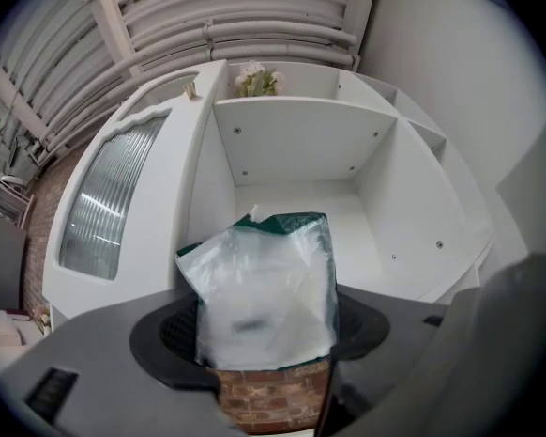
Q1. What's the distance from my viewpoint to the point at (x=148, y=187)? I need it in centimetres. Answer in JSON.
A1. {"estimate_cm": 10.4}

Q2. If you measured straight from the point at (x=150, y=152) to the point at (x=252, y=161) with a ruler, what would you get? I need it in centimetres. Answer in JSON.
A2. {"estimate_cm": 23.1}

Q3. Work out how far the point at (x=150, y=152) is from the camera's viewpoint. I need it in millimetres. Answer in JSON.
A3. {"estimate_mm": 120}

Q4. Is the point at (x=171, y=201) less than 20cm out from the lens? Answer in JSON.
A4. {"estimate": true}

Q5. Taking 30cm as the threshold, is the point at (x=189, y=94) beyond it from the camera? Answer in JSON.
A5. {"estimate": false}

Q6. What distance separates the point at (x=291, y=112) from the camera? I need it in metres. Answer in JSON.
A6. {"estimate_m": 0.218}

